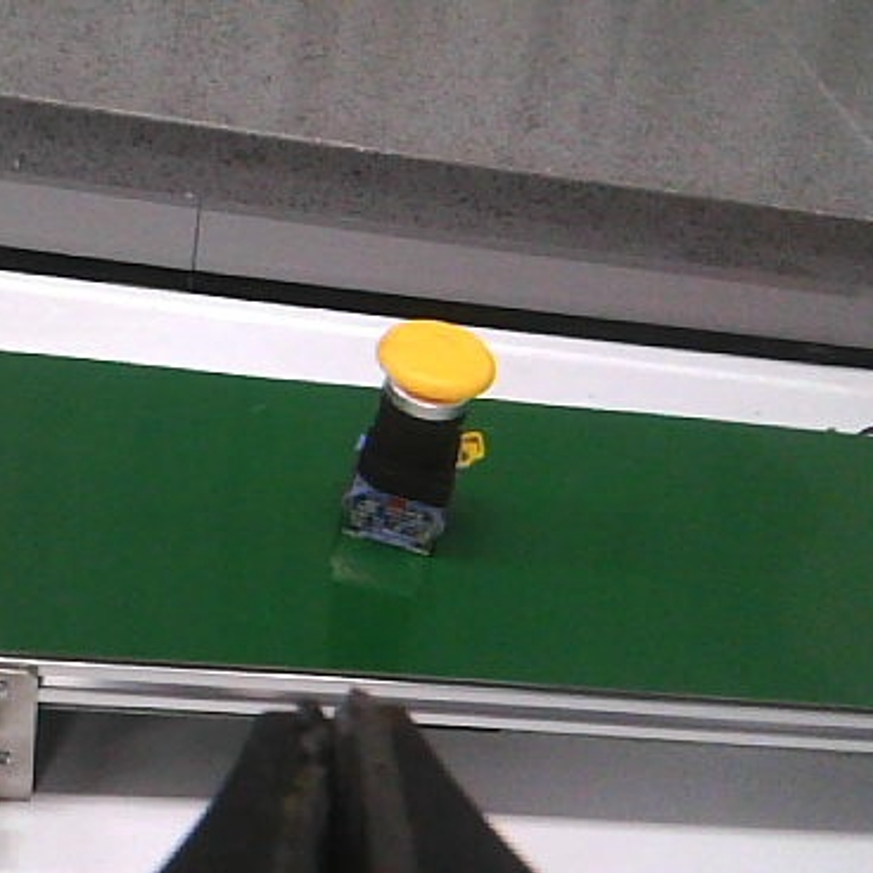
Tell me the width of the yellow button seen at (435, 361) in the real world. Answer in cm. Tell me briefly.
The yellow button seen at (435, 361) is roughly 3.6 centimetres across.
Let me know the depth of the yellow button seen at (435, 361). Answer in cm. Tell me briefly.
In this image, the depth of the yellow button seen at (435, 361) is roughly 36.1 centimetres.
